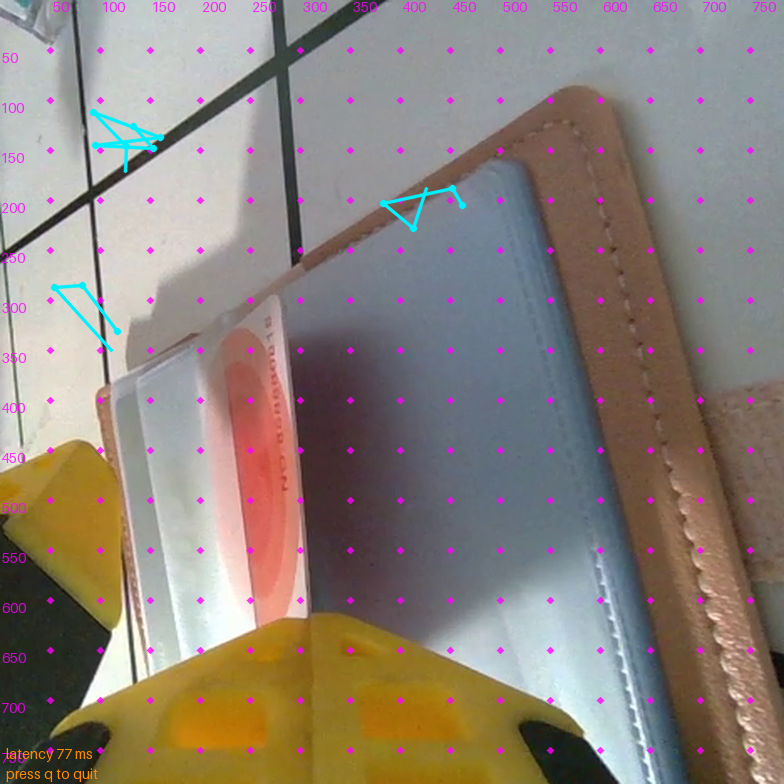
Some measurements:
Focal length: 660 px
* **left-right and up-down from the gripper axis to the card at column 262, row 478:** left: 0.8 cm, up: 0.4 cm
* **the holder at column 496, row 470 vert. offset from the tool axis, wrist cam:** up: 2.2 cm
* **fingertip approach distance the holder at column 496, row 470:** 1.3 cm
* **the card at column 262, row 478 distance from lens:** 12.6 cm
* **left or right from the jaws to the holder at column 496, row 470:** right
